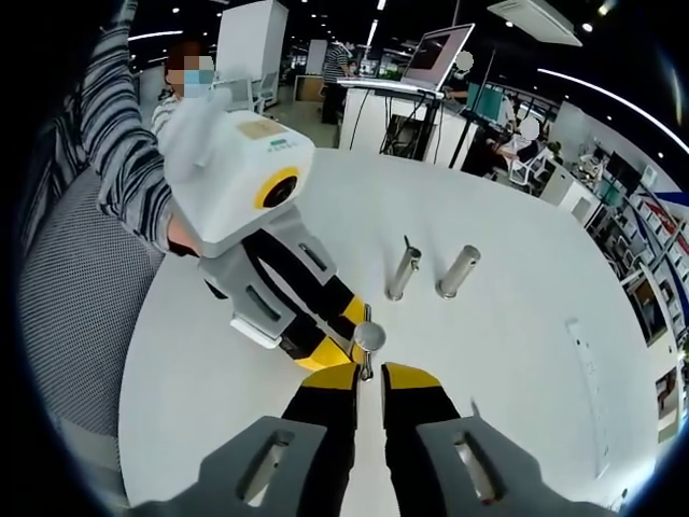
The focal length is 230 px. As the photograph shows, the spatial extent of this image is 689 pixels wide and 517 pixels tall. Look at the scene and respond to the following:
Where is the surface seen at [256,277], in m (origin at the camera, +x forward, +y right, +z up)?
(0.125, -0.060, -0.008)

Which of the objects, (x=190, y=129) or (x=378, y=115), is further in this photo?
(x=378, y=115)

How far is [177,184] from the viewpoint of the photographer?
80 mm

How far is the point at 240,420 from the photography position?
12.6 cm

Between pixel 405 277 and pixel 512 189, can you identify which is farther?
pixel 512 189

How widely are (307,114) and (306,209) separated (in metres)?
4.09

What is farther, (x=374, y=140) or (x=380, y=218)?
(x=374, y=140)

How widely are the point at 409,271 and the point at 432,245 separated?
0.12 metres

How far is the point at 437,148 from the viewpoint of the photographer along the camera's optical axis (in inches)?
67.85

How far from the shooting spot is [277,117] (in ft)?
10.18

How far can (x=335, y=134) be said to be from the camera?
8.959ft

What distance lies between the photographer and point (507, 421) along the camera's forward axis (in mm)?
145

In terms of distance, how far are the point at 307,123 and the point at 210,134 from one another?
3.64m

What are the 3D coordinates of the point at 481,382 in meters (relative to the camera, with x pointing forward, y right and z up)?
(0.174, 0.118, -0.114)

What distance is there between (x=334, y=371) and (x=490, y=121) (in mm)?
1816

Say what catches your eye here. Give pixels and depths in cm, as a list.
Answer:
- upright metal pin (369,336): 12.8 cm

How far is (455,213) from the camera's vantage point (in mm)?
360

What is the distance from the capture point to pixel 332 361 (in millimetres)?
133
